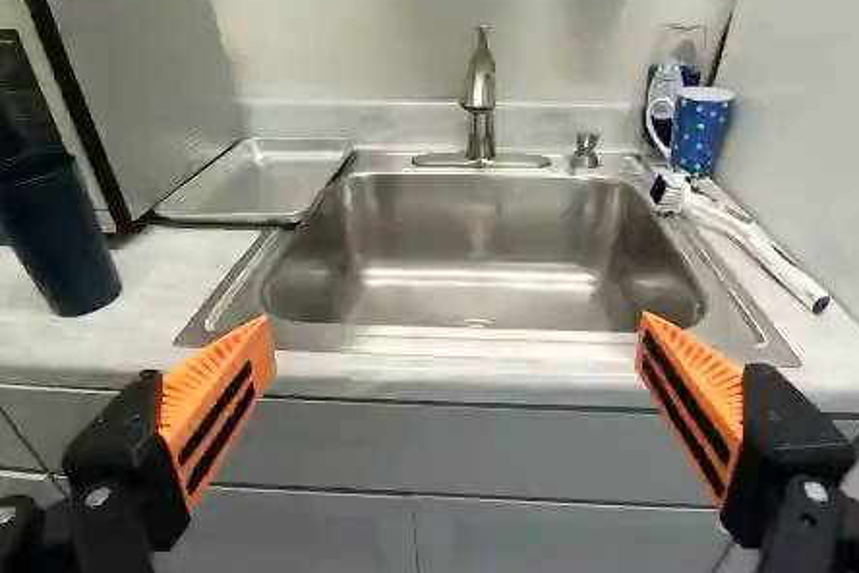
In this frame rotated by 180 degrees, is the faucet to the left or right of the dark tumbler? left
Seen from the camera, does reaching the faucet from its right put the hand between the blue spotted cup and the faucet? yes
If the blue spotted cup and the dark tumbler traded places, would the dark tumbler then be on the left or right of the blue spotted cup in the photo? right
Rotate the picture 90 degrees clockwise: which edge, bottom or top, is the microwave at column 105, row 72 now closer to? top
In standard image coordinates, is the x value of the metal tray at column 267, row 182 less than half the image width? yes
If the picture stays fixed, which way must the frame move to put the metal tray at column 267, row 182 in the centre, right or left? left
